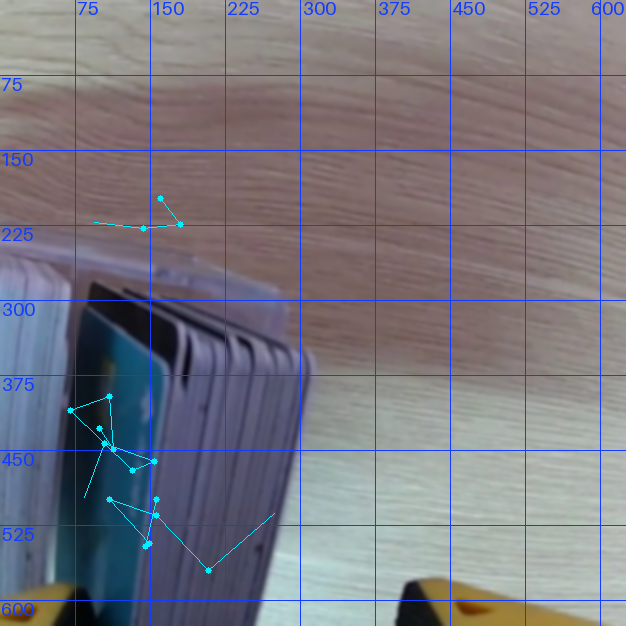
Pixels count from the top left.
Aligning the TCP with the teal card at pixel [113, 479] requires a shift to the left.
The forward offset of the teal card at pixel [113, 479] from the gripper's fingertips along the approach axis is 0.7 cm.
